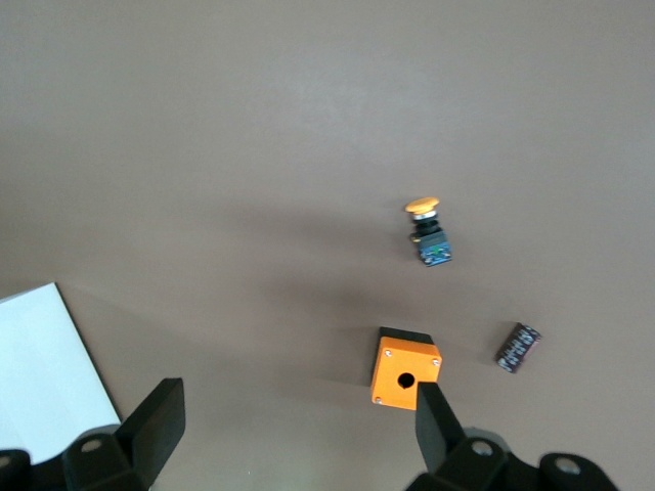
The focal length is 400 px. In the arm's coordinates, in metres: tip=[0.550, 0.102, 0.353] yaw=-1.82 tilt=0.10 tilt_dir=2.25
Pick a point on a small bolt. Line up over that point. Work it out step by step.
Small bolt: at (565, 464)
Where the gripper would land: (335, 239)
Gap right in the picture ≈ 0.071 m
Gap up in the picture ≈ 0.019 m, ignoring height (the point only appears below the landing spot because of the viewpoint)
Picture right, in the arm's axes = (cos(yaw), sin(yaw)) = (cos(-1.82), sin(-1.82)) = (-0.247, -0.969)
Picture up, in the arm's axes = (-sin(yaw), cos(yaw)) = (0.969, -0.247)
Move = gap right × picture right + gap up × picture up = 0.071 × (-0.247, -0.969) + 0.019 × (0.969, -0.247) = (0.001, -0.073) m
New position = tip + move = (0.550, 0.102) + (0.001, -0.073) = (0.551, 0.029) m
Distance to move = √(0.001² + (-0.073)²) = 0.073 m
Lined up already (within 0.02 m)? 0.073 ≥ 0.02, so no
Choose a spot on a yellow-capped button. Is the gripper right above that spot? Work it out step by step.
Yellow-capped button: at (424, 205)
Where the gripper would land: (335, 239)
Gap right in the picture ≈ 0.107 m
Gap up in the picture ≈ 0.047 m
Picture right, in the arm's axes = (cos(yaw), sin(yaw)) = (cos(-1.82), sin(-1.82)) = (-0.247, -0.969)
Picture up, in the arm's axes = (-sin(yaw), cos(yaw)) = (0.969, -0.247)
Move = gap right × picture right + gap up × picture up = 0.107 × (-0.247, -0.969) + 0.047 × (0.969, -0.247) = (0.019, -0.115) m
New position = tip + move = (0.550, 0.102) + (0.019, -0.115) = (0.569, -0.013) m
Distance to move = √(0.019² + (-0.115)²) = 0.117 m
Lined up (within 0.02 m)? 0.117 ≥ 0.02, so no
